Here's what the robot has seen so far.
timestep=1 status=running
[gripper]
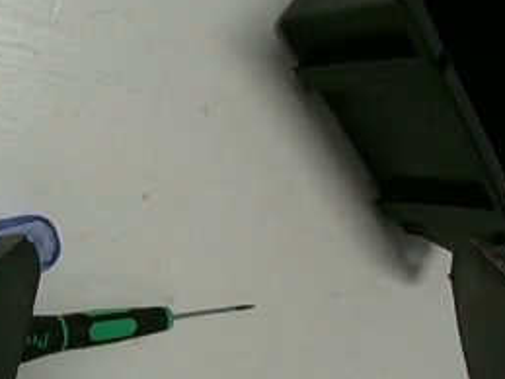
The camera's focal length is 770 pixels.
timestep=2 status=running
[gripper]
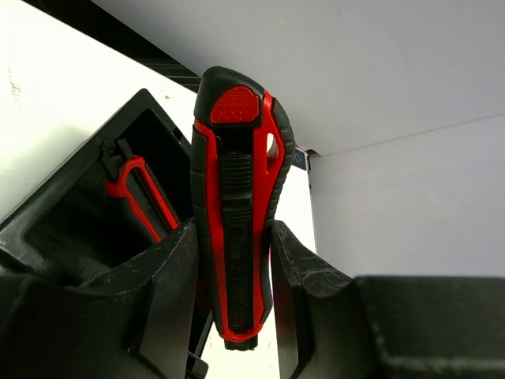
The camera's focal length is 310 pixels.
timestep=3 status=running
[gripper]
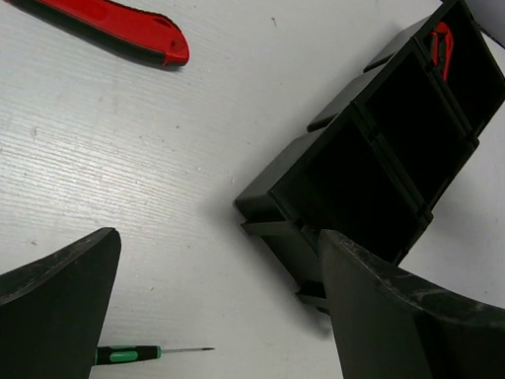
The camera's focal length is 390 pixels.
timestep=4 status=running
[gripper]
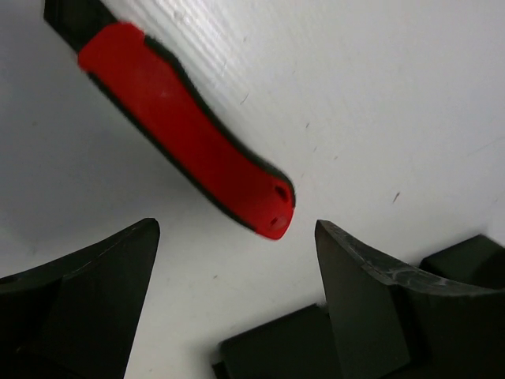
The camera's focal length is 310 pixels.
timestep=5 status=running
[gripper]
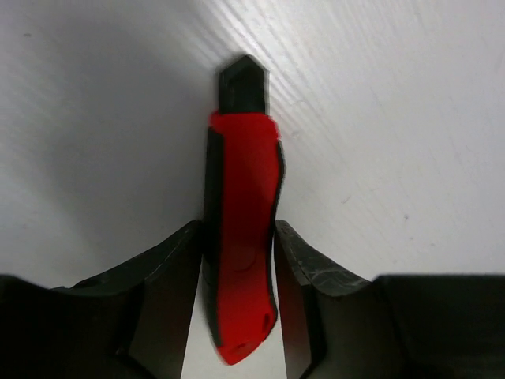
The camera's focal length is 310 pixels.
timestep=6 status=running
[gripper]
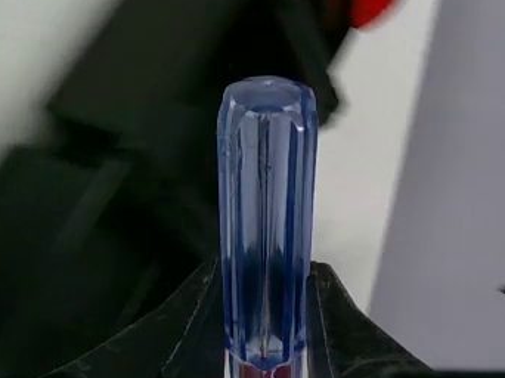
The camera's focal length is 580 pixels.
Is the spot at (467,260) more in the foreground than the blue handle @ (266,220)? No
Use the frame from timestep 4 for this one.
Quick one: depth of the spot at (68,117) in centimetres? Roughly 13.2 centimetres from the viewpoint.
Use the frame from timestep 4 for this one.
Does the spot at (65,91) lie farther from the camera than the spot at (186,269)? No
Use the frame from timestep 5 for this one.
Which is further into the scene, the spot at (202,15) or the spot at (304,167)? The spot at (304,167) is more distant.
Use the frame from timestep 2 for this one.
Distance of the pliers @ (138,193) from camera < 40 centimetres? Yes
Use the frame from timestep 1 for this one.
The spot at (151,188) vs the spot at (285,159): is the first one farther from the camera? No
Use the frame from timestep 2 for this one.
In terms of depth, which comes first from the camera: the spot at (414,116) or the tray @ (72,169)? The tray @ (72,169) is closest.
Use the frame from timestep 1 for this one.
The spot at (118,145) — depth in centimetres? Estimated at 29.2 centimetres.
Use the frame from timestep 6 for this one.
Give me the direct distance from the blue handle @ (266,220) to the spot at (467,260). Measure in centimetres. Around 70.9 centimetres.
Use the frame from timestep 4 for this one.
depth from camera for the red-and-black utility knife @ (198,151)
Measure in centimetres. Depth: 14.5 centimetres.
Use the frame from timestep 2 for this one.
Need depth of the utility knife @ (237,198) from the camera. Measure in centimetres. Around 12.7 centimetres.
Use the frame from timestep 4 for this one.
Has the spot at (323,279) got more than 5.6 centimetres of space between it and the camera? Yes
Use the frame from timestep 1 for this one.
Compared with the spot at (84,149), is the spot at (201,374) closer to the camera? No
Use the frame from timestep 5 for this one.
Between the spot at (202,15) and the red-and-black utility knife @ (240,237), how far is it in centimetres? Estimated: 8.6 centimetres.
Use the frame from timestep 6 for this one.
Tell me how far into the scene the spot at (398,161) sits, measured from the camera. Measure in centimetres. Roughly 74.0 centimetres from the viewpoint.
